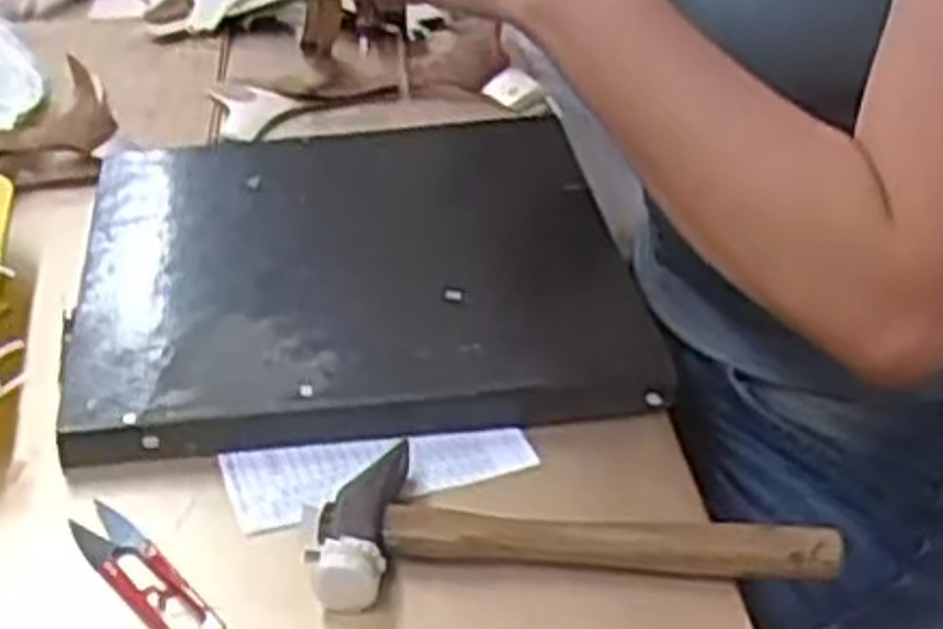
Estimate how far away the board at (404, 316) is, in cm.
75.7
